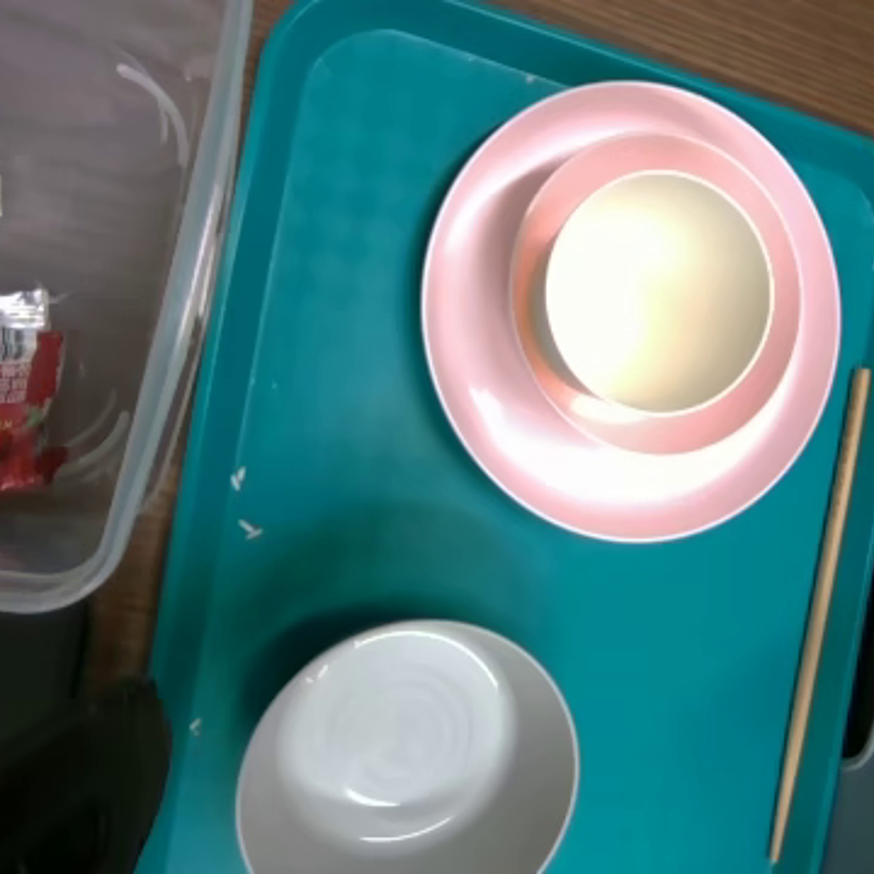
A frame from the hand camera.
Operator: How far forward along the gripper's axis does the tray @ column 661, row 627 sit relative to the gripper's fingertips (centimeters)?
Robot: 21.2 centimetres
Operator: How far am I from the pink plate @ column 613, row 494, measured at the fingertips (centimeters)?
Robot: 24.0 centimetres
Operator: For alignment with the tray @ column 661, row 627, what lateral step should the arm take (centimeters)?
Robot: right 5.1 centimetres
